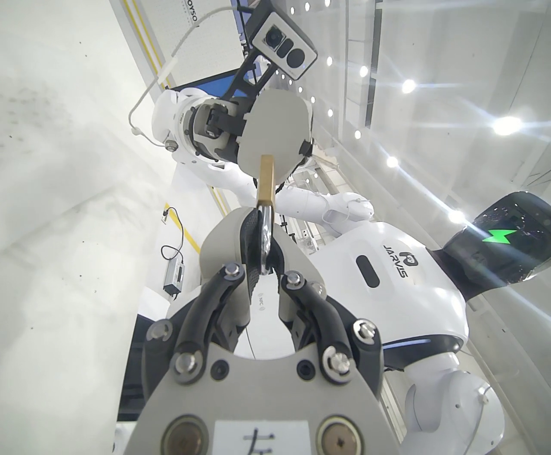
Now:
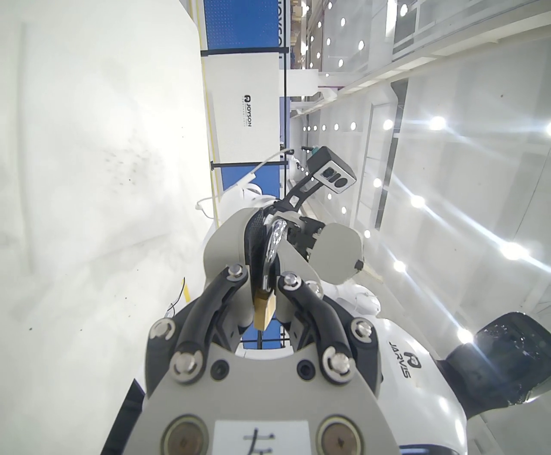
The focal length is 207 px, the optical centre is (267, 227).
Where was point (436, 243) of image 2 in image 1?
[428, 130]
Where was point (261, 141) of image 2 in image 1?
[216, 45]
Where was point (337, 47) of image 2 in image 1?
out of view
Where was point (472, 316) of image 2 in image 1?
[463, 197]
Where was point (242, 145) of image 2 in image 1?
[195, 55]
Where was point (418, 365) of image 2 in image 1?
[415, 263]
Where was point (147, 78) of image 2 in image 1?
out of view
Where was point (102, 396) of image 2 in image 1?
[97, 372]
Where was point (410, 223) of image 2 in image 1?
[401, 113]
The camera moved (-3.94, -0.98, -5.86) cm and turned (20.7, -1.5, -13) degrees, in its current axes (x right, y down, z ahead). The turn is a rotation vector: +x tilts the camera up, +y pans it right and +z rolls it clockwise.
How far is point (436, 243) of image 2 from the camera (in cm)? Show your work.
In image 1: (428, 130)
Lens distortion: too large to triangulate
Estimated depth ≈ 423.6 cm
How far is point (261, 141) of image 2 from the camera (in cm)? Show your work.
In image 1: (216, 45)
Lens distortion: too large to triangulate
Estimated depth ≈ 287.2 cm
